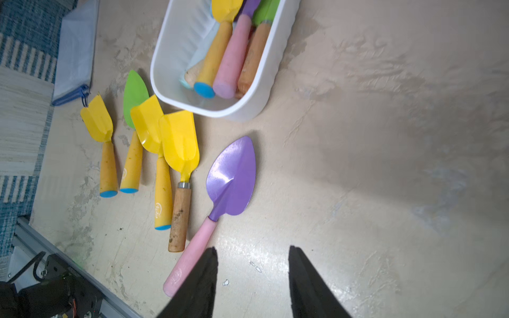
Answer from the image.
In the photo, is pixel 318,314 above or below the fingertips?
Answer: below
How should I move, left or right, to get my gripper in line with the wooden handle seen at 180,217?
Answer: left
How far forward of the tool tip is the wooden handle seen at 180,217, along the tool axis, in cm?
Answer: 12.8 centimetres
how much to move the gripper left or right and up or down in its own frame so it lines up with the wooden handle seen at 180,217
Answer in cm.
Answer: 10.1 centimetres to the left; 9.6 centimetres down
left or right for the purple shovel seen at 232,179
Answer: left
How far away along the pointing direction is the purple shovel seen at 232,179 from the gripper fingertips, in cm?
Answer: 14.7 centimetres
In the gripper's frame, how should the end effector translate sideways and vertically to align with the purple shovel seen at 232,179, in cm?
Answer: 2.7 centimetres to the left; 4.8 centimetres down
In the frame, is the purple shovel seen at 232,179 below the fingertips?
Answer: no
